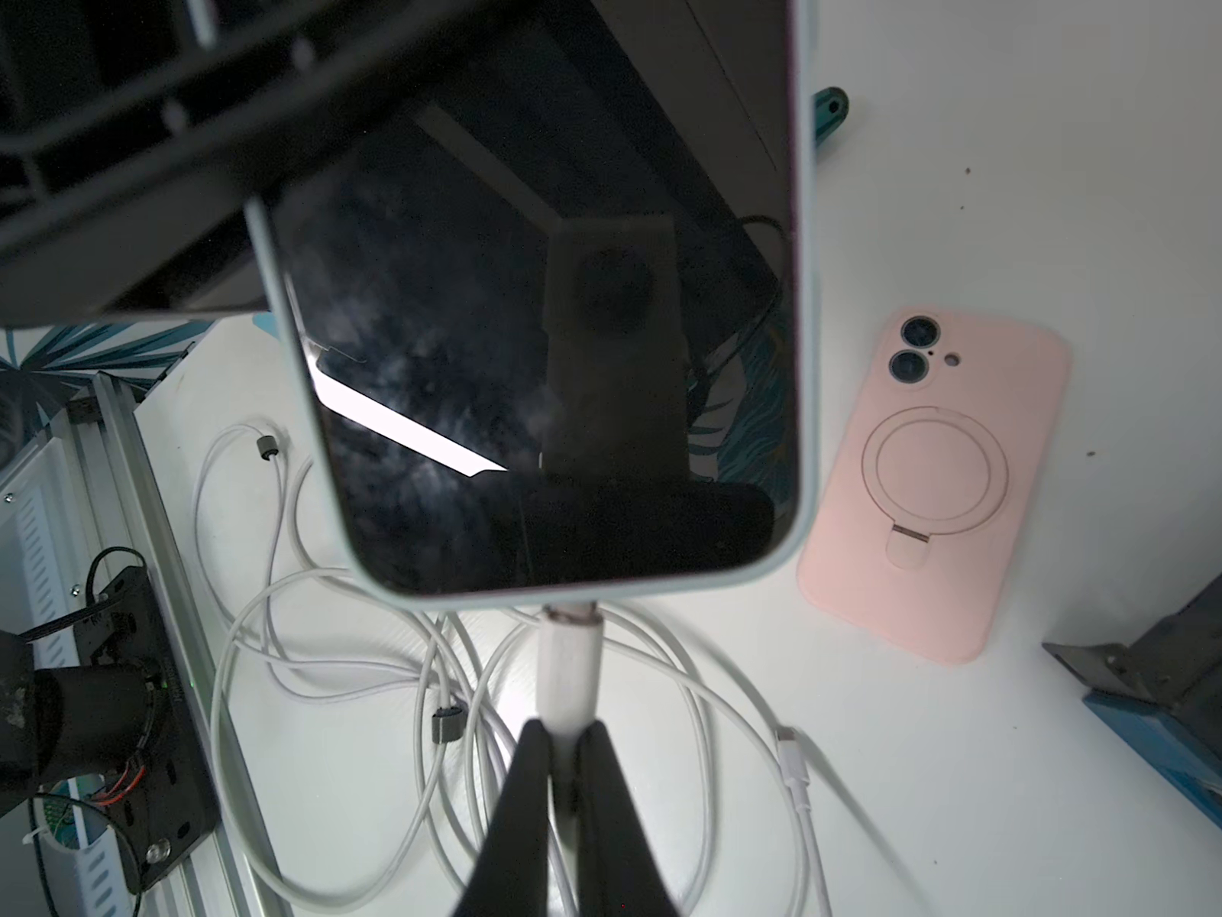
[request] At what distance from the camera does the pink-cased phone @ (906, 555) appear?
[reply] 237 mm
